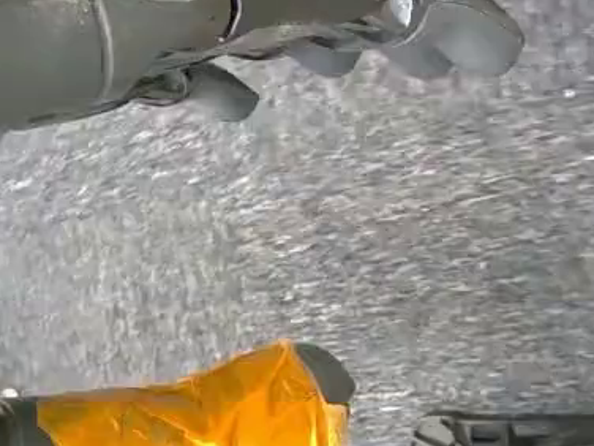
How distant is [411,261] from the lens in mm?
645

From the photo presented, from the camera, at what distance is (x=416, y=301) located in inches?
25.42

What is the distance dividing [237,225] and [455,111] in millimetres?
270

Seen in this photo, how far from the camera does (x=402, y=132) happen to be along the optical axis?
0.642m

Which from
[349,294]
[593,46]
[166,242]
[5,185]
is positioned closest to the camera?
[593,46]

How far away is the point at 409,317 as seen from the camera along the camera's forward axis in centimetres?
65.0

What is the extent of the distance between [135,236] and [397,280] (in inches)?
13.49

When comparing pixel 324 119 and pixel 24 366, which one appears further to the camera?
pixel 24 366

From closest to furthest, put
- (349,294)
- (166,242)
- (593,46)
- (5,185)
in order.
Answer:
(593,46), (349,294), (166,242), (5,185)

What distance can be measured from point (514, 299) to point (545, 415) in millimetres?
107

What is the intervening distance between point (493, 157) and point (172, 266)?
15.58 inches

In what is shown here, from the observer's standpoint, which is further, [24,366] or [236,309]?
[24,366]

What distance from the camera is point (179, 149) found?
2.576ft

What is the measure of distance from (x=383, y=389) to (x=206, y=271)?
0.244 m

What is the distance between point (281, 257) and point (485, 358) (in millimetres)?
237

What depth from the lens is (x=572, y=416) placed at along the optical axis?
567 millimetres

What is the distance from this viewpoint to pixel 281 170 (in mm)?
715

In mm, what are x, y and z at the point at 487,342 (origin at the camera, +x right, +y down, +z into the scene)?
(175, 110, 610)

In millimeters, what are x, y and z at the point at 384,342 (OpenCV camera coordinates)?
(88, 119, 668)

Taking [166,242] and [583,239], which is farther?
[166,242]

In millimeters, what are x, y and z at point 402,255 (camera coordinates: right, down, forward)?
(102, 32, 651)

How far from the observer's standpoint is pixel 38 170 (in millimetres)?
910

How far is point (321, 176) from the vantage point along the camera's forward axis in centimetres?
69.1
